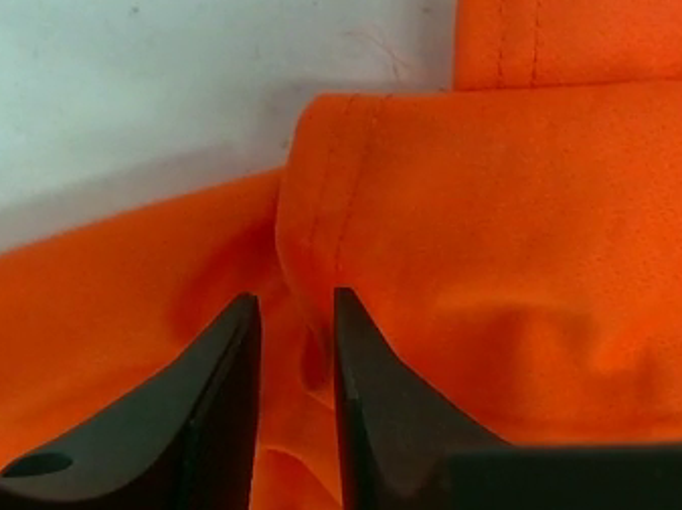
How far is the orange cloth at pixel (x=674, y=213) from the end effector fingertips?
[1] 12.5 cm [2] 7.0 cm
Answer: 2
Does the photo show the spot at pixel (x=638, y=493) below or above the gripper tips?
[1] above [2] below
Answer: 2
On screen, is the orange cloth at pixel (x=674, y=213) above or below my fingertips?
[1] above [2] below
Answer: 1
